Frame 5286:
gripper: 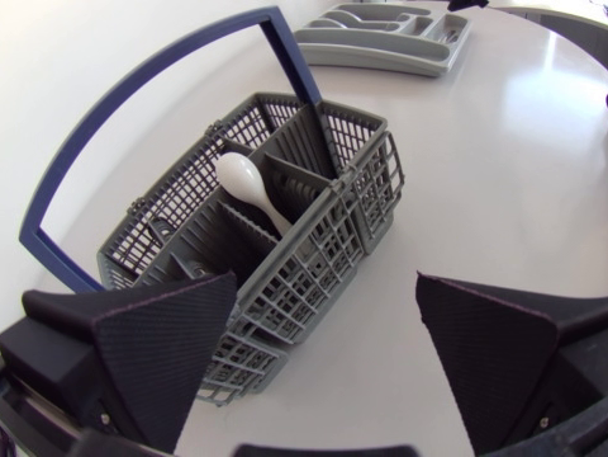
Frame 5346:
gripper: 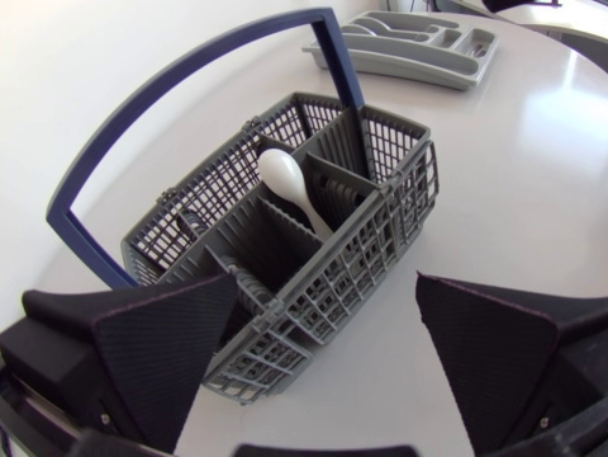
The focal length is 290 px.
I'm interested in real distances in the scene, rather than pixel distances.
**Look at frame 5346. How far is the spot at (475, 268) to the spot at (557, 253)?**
Roughly 9.4 cm

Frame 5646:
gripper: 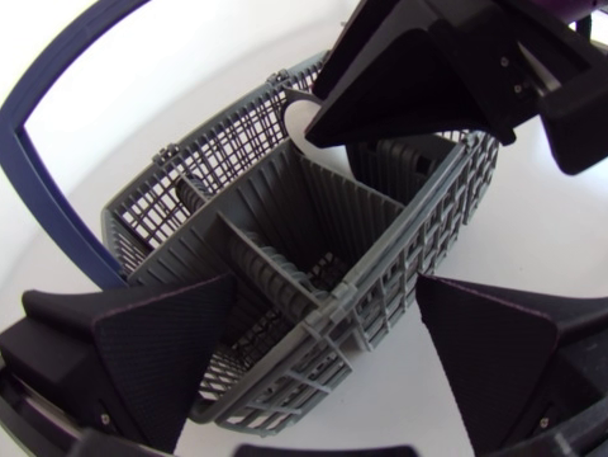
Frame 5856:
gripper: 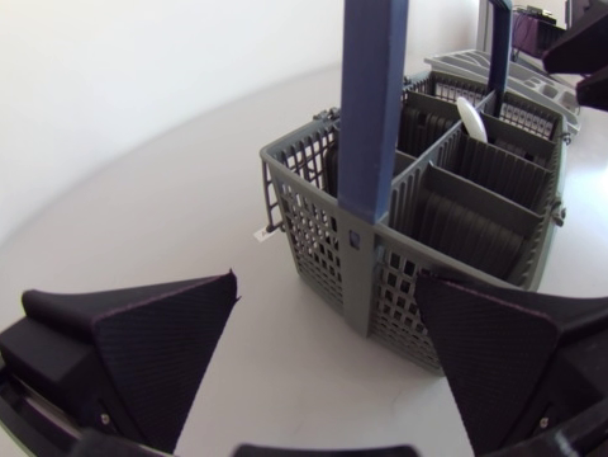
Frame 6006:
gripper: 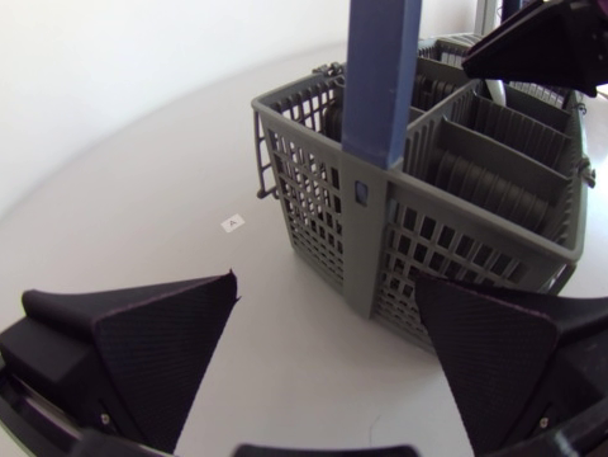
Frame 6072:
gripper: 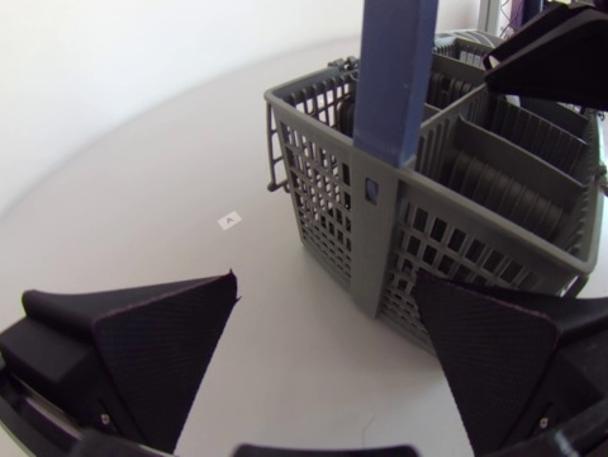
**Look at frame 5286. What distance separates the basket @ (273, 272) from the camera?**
Roughly 15.7 cm

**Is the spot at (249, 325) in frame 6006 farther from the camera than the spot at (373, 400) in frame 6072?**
Yes

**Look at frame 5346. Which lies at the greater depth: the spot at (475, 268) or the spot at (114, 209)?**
The spot at (114, 209)

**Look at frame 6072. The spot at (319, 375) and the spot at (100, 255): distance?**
Roughly 22.8 cm

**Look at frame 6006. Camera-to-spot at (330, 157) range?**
Roughly 9.9 cm

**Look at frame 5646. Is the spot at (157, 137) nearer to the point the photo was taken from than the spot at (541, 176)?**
No

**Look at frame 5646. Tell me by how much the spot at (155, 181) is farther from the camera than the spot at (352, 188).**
Roughly 2.5 cm

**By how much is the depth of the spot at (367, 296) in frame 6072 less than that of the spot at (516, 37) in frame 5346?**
31.1 cm

